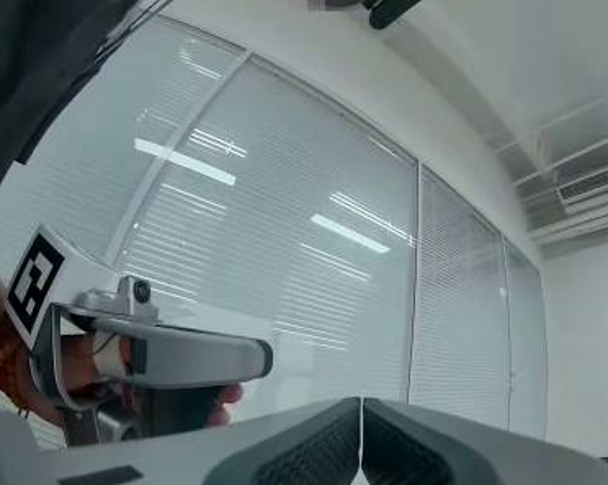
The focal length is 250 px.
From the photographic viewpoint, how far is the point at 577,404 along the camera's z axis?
1136 mm

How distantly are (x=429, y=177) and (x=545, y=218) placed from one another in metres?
2.10

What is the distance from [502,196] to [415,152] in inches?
50.40

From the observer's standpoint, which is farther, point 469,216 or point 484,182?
point 484,182

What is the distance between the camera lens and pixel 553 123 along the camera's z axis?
1.42 m

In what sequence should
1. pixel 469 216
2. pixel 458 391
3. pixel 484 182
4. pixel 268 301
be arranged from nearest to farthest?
pixel 268 301
pixel 458 391
pixel 469 216
pixel 484 182

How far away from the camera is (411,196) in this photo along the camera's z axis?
1255 mm

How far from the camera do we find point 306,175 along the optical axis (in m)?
1.02

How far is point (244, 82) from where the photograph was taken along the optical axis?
1080mm

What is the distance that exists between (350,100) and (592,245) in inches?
104.91

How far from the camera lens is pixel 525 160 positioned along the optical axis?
6.109 feet

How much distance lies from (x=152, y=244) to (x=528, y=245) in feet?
9.63

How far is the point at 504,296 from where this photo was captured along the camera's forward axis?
54.23 inches

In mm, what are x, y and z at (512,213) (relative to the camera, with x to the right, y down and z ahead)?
(1981, -370, 1875)

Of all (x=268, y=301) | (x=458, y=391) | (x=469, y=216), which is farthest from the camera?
(x=469, y=216)

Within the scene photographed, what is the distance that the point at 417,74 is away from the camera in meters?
1.82

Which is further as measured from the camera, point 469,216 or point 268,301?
point 469,216

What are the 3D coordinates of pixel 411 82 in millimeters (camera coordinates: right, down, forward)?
(788, -1343, 1759)

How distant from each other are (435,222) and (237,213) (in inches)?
40.79

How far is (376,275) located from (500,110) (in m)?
2.00

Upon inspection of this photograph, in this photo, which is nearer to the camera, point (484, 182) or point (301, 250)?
point (301, 250)

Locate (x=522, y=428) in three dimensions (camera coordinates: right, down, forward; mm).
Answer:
(1564, 1370, 1033)

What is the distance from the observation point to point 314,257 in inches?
35.59
